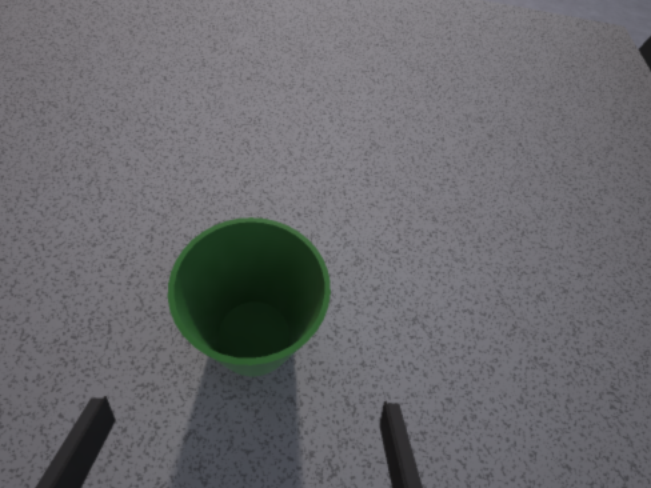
Is the cup at pixel x=248, y=294 more than 0.12m from where the picture was taken?
Answer: Yes.
Is the point at x=566, y=447 nearer the camera than the point at x=8, y=412, or is it the reverse?
Answer: The point at x=8, y=412.
distance from camera to the point at x=639, y=379? A rough figure will do.
Answer: Approximately 0.28m.
The point at x=406, y=274 and the point at x=235, y=131: which of them is farther from the lens?
Answer: The point at x=235, y=131.
